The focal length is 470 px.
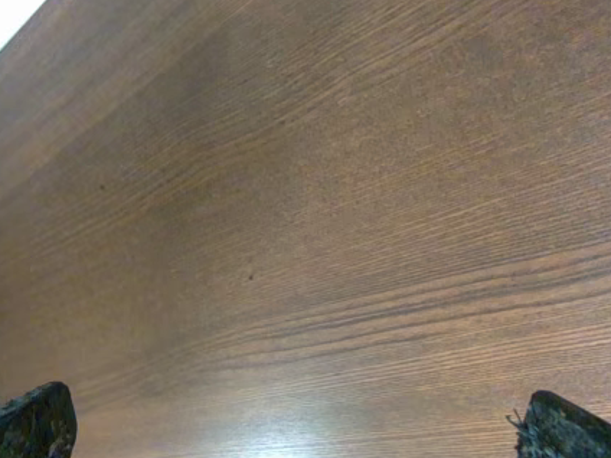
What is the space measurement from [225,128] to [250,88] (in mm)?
39

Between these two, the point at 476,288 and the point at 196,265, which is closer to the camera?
the point at 476,288

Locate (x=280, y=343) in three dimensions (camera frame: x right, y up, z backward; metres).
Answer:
(-0.020, -0.093, -0.377)

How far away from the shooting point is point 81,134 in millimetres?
479

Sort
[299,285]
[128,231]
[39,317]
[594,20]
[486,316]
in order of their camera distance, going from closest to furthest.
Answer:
1. [594,20]
2. [486,316]
3. [299,285]
4. [128,231]
5. [39,317]

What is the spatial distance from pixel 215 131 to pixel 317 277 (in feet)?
0.49

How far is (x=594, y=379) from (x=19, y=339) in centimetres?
60.8

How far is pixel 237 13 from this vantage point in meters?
0.37

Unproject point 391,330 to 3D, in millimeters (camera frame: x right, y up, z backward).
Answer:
(60, -72, -328)

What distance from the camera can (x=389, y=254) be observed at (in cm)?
32.4

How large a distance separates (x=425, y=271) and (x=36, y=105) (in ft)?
1.50

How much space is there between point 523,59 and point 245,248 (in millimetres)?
239

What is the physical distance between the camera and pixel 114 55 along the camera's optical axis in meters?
0.45

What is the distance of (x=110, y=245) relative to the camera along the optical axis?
47.1 cm

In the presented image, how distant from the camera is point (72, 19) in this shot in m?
0.47

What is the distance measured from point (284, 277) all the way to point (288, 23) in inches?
7.53

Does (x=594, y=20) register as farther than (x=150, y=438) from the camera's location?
No

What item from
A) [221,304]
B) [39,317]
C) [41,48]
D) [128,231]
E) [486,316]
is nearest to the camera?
[486,316]

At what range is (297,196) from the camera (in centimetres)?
35.7

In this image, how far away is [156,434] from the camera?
461 millimetres

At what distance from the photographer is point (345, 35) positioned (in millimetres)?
328

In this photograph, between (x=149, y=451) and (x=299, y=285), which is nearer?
(x=299, y=285)

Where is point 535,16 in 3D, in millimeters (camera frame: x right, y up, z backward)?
(131, 122, -269)
